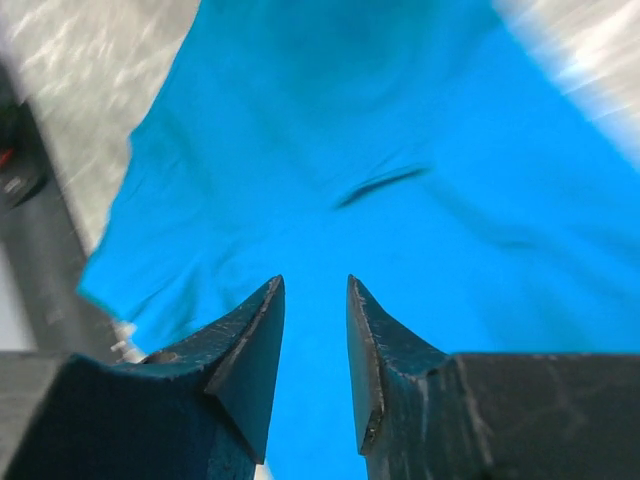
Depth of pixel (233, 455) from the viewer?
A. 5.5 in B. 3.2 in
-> B.
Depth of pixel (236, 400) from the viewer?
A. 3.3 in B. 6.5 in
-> A.
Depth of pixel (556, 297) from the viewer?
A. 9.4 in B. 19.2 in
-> A.
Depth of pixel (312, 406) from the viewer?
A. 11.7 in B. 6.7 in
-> A.
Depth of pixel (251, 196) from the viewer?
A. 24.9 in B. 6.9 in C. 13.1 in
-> C.
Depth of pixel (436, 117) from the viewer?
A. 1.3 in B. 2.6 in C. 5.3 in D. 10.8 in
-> D.
